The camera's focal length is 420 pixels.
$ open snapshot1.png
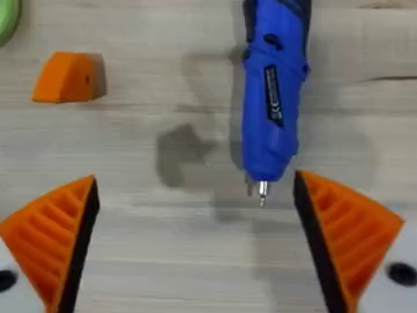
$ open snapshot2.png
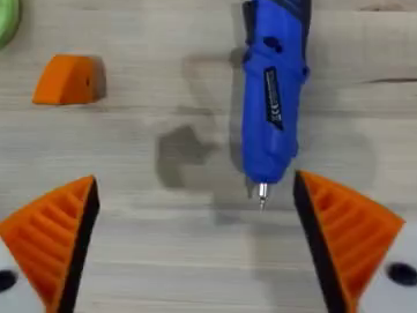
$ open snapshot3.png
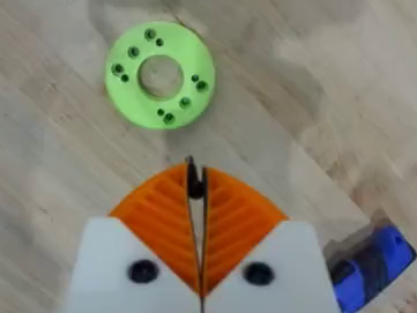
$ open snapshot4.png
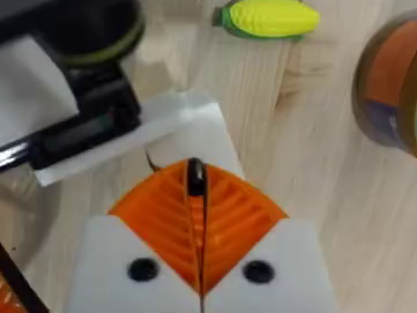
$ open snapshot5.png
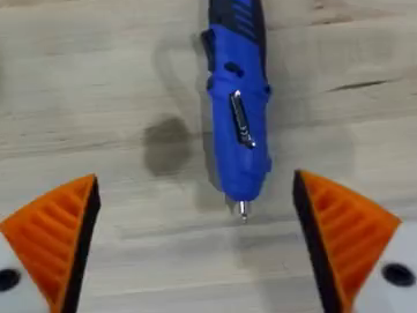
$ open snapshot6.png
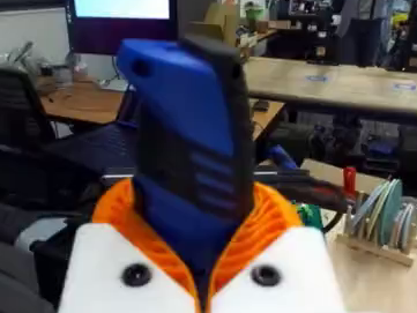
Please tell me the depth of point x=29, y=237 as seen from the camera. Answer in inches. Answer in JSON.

{"result_in": 15.6}

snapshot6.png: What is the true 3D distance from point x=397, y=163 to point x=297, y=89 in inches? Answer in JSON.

{"result_in": 36.5}

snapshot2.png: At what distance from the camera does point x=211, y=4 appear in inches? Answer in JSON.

{"result_in": 14.5}

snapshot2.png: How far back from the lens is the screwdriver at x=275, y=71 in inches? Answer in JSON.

{"result_in": 13.2}

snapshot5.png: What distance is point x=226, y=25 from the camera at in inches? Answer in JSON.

{"result_in": 13.7}

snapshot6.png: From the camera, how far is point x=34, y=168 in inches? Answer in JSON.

{"result_in": 67.1}

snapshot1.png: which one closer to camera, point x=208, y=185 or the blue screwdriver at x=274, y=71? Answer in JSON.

{"result": "blue screwdriver at x=274, y=71"}

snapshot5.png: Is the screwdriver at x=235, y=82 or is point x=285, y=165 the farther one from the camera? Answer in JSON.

{"result": "point x=285, y=165"}

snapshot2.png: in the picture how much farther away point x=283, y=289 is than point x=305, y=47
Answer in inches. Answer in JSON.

{"result_in": 2.5}

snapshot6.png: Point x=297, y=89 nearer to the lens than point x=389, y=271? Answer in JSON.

{"result": false}

